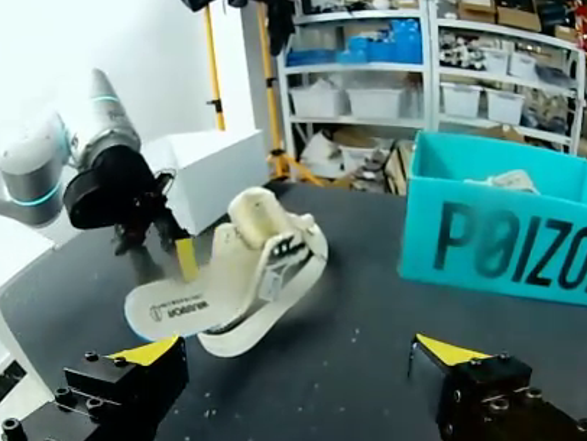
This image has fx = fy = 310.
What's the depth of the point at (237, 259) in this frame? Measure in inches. 15 inches
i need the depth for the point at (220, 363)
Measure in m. 0.32 meters
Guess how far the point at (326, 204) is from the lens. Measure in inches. 26 inches
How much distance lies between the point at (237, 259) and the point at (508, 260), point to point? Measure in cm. 36 centimeters
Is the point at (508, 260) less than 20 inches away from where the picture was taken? yes
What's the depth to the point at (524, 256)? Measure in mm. 314 millimeters
